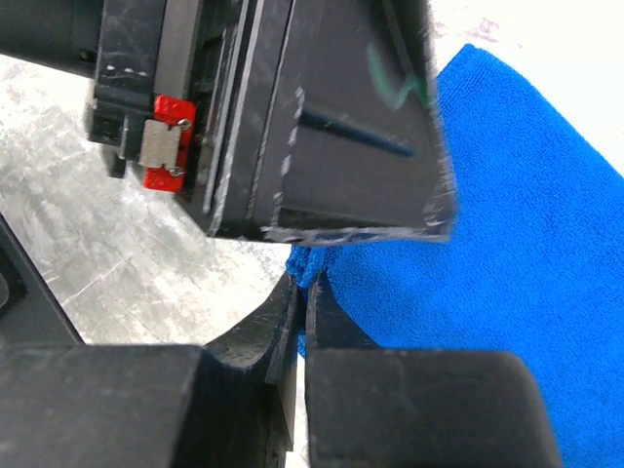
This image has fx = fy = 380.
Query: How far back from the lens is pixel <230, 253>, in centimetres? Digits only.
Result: 20.9
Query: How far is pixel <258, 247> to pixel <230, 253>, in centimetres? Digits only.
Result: 1.7
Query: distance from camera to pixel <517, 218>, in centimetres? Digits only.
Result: 16.9
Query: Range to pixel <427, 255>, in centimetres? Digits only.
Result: 17.5
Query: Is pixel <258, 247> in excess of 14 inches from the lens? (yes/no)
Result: No.
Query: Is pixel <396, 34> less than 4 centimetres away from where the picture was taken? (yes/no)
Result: No.
